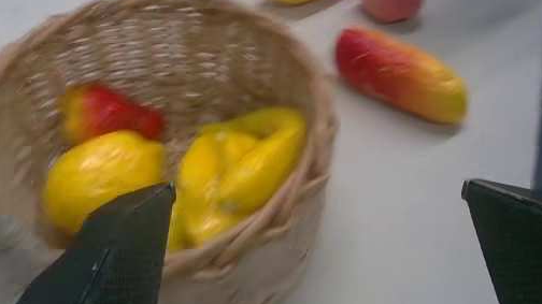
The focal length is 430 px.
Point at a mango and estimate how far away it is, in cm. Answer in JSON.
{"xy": [378, 63], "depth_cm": 32.3}
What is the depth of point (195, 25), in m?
0.267
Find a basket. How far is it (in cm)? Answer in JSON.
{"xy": [189, 53], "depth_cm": 28.5}
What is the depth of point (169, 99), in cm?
31.3
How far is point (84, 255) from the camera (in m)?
0.067
